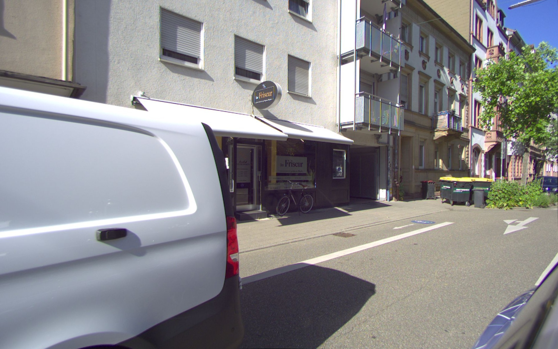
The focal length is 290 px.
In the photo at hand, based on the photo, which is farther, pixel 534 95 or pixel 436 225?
pixel 534 95

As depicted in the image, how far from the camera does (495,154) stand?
2740 cm

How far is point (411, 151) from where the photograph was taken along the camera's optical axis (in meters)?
16.7

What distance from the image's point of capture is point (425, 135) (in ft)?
57.7

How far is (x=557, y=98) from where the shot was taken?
561 inches

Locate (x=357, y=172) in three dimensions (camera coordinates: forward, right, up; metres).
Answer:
(16.12, 4.62, -0.08)

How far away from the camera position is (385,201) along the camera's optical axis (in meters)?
14.1

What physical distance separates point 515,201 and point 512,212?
8.47 feet

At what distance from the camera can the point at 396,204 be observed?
13.2 metres

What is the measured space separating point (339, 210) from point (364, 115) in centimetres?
360

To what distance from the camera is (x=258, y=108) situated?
9.46 m

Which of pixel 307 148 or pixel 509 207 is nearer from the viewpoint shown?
pixel 307 148

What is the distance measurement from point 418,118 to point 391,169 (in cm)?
437

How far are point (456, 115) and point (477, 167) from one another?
372 inches

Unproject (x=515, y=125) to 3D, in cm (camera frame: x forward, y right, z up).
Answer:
(1615, 1343, 244)

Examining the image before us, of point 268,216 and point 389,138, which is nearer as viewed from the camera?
point 268,216

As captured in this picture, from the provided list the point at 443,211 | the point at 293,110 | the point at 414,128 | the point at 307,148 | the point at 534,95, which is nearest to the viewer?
the point at 293,110

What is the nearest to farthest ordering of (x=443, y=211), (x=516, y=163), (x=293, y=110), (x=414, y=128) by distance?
(x=293, y=110) → (x=443, y=211) → (x=414, y=128) → (x=516, y=163)

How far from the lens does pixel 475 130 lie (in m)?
23.6

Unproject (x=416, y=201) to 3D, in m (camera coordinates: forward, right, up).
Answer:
(14.71, 7.19, -1.49)

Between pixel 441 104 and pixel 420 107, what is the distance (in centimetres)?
232

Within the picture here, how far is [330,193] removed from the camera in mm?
11783

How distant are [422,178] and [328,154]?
341 inches
